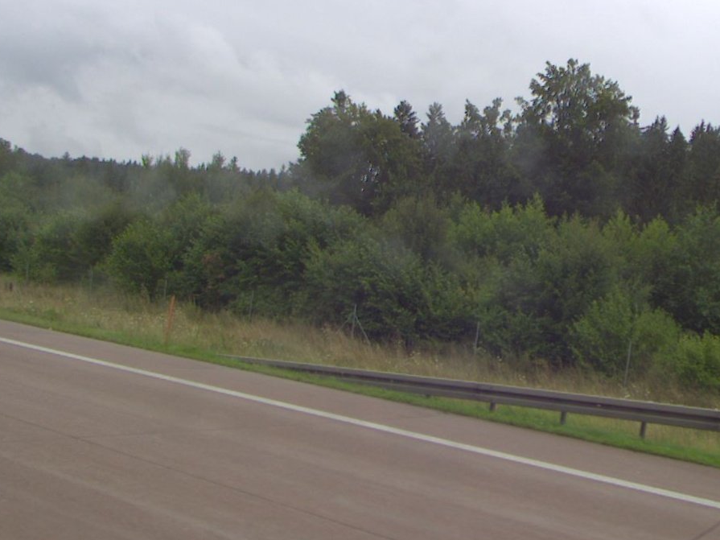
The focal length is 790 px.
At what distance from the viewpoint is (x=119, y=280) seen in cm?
3881

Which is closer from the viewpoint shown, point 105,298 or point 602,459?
point 602,459

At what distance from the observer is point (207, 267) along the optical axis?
37694mm

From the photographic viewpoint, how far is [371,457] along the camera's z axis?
26.6 feet

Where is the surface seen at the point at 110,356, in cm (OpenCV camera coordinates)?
(-453, 156, 1522)

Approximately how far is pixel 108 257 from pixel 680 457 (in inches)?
1530

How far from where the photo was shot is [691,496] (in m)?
7.91

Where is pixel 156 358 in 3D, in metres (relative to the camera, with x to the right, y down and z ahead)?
(-3.94, 1.69, 16.10)

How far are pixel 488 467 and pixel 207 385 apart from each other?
18.6 ft

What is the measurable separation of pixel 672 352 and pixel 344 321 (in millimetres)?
12501

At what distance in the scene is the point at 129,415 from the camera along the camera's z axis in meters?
9.03

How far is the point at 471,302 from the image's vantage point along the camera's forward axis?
3157 cm

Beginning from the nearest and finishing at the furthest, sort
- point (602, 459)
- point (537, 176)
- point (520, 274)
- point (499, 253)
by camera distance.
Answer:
point (602, 459)
point (520, 274)
point (499, 253)
point (537, 176)

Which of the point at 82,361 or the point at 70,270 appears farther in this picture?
the point at 70,270

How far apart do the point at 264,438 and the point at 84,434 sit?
1763 millimetres

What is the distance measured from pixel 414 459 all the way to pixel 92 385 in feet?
16.6

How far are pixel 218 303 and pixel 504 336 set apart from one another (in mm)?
15048

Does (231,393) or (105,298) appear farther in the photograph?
(105,298)

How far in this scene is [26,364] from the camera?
41.6 ft

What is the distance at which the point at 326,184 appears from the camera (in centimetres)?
7790

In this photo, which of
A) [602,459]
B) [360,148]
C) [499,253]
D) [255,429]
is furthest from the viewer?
[360,148]

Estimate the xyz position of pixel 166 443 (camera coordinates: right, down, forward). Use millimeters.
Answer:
(-1796, 1578, 7679)

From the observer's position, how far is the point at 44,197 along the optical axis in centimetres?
7210
